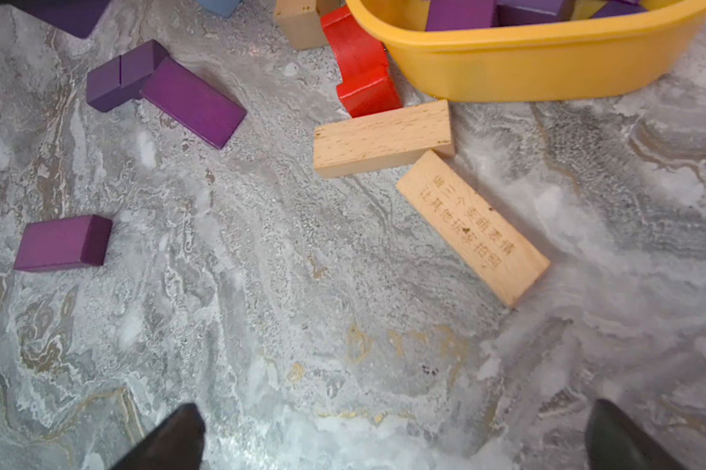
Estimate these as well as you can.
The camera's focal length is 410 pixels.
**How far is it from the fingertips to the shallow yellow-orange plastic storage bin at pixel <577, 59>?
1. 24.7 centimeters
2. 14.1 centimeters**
2. 14.1 centimeters

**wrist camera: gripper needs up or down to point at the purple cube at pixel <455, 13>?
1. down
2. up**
2. up

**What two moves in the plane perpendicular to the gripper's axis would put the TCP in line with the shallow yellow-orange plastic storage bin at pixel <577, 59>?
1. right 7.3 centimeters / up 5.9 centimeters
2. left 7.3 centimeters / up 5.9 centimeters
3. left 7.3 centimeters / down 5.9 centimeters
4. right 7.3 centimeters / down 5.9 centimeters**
1. right 7.3 centimeters / up 5.9 centimeters

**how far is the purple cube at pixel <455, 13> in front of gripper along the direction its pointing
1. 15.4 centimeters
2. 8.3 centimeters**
1. 15.4 centimeters

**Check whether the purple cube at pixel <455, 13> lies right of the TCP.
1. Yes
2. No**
1. Yes

